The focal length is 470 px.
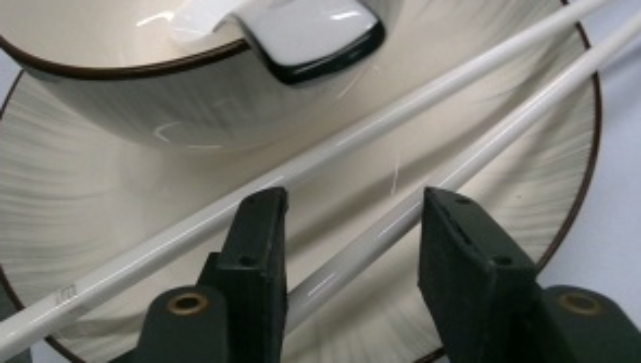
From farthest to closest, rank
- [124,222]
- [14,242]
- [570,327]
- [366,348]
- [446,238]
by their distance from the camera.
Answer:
1. [124,222]
2. [14,242]
3. [366,348]
4. [446,238]
5. [570,327]

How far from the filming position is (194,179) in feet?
0.52

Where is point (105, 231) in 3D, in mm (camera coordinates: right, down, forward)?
(-70, 16, 151)

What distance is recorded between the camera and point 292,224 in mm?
146

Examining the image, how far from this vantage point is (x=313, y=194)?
0.489 ft

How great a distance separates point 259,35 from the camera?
7.2 centimetres

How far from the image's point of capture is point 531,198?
0.12m

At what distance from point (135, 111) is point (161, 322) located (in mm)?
57

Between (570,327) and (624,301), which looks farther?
(624,301)

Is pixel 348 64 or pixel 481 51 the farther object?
pixel 481 51

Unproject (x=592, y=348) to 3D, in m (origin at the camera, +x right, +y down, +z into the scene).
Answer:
(0.033, 0.020, 0.057)

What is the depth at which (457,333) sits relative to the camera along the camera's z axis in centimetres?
7.8

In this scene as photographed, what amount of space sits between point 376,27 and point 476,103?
0.315 ft

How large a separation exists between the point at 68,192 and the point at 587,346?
6.04 inches

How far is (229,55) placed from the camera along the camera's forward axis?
0.09 metres

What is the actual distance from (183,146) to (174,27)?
0.06 meters

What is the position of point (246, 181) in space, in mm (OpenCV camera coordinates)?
(-24, 0, 155)

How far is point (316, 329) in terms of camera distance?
124 mm

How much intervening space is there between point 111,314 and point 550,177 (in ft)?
0.39

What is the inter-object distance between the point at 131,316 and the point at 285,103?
0.228 feet

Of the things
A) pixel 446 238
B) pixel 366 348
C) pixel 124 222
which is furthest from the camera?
pixel 124 222

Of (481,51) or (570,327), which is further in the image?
(481,51)

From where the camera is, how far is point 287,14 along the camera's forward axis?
2.90 inches
